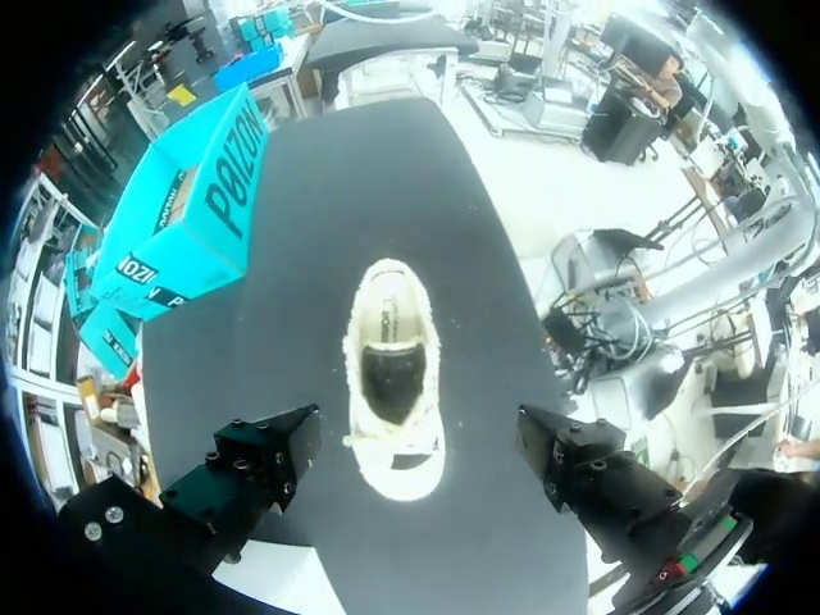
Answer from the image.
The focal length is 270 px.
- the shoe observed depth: 303 millimetres
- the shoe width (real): 74 millimetres
